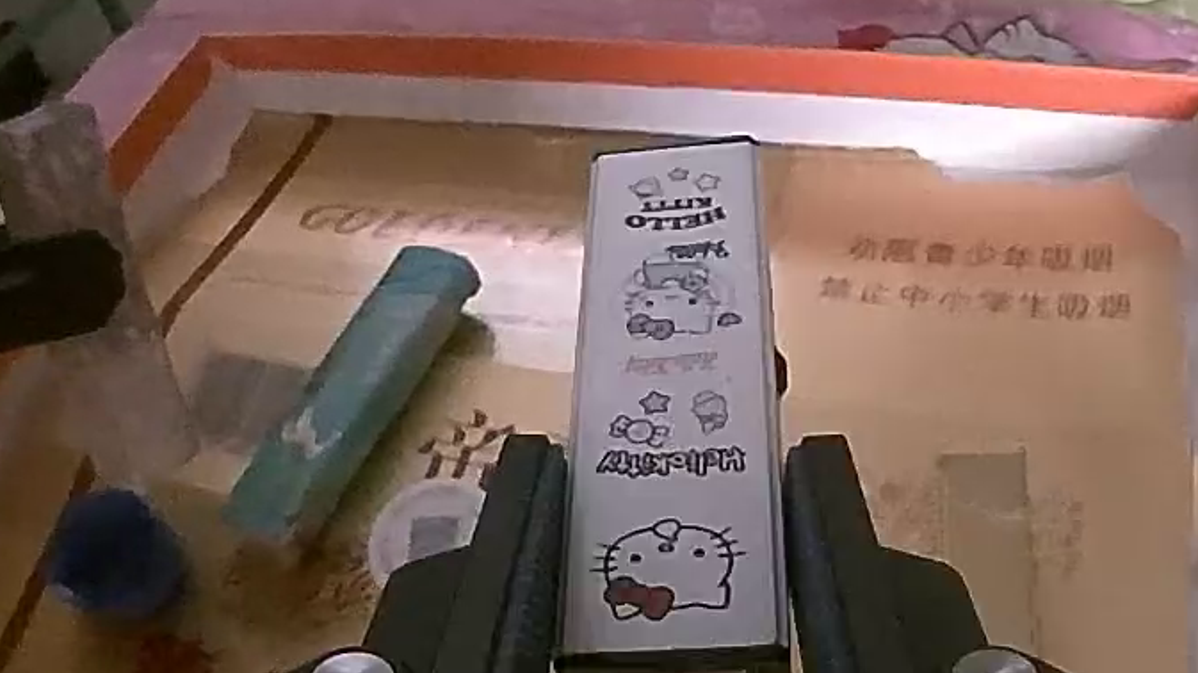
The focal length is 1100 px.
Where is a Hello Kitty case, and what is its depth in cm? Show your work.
Location: (679, 422)
Opposite edges: (573, 424), (776, 415)
Apparent span = √((776 - 573)² + (424 - 415)²) = 203 px
Actual span ≈ 2.3 cm
Depth = focal length · actual span / apparent span = 1100 · 2.3 / 203 = 12.5 cm
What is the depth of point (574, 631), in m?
0.107
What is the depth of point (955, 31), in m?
0.327
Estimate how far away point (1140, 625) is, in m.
0.183
